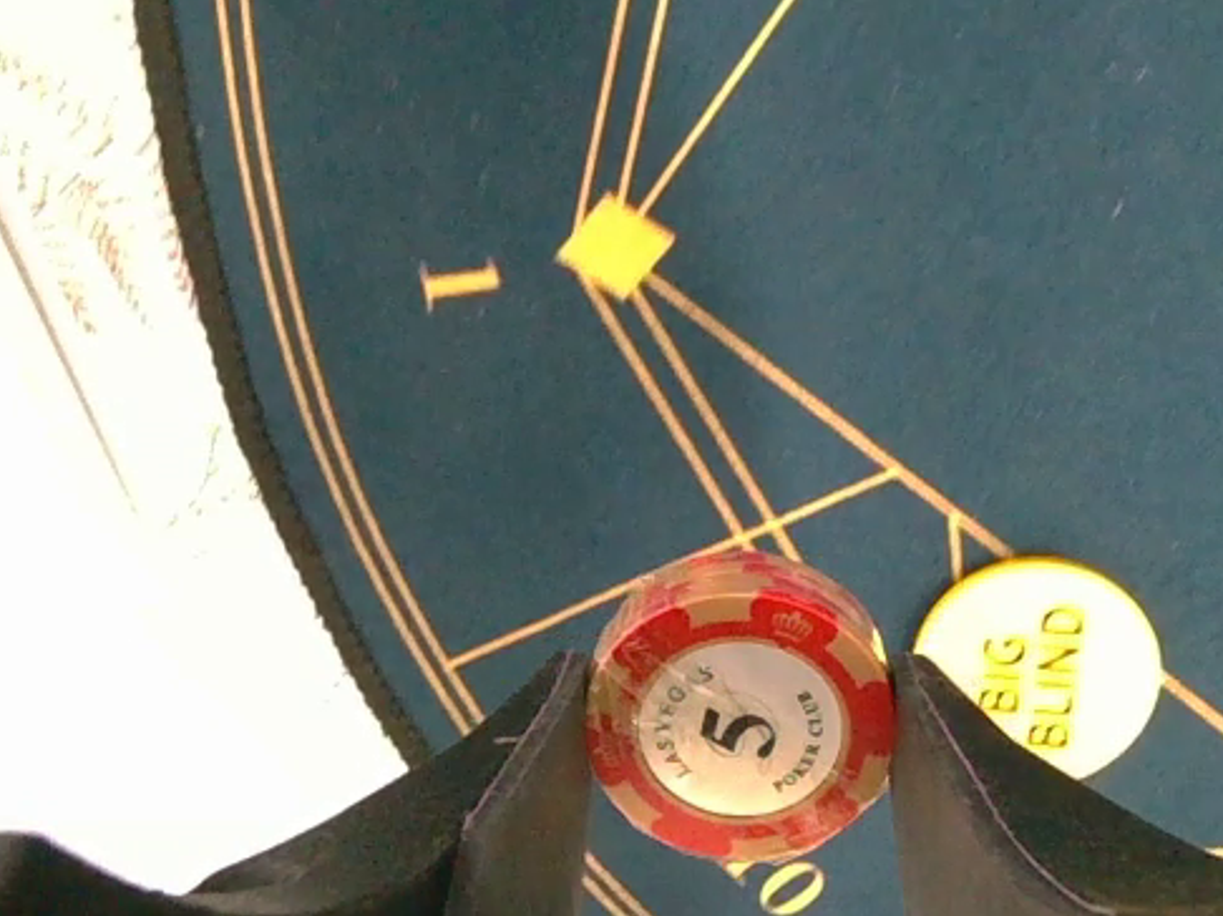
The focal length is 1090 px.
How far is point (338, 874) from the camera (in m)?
0.073
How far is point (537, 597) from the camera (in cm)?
23.5
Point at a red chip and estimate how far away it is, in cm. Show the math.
Position in the image: (743, 700)
Opposite edges: (741, 552), (741, 859)
Size in the image = 859 - 552 = 307 px
Actual size: about 4.0 cm
Depth = focal length * actual size / size in the image = 1090 * 4.0 / 307 = 14.2 cm
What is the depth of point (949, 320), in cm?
20.7
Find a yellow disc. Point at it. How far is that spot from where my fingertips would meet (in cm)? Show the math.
Where the fingertips would meet: at (751, 666), depth: about 14.9 cm
Yellow disc: at (1040, 637), depth: about 22.1 cm
Forward = object depth - fingertip depth = 22.1 - 14.9 = 7.2 cm
Right of the fingertips: about 5.8 cm
Down from the fingertips: about 0.3 cm
Straight-line distance = sqrt(forward^2 + right^2 + down^2) = sqrt(7.2^2 + 5.8^2 + 0.3^2) = 9.3 cm
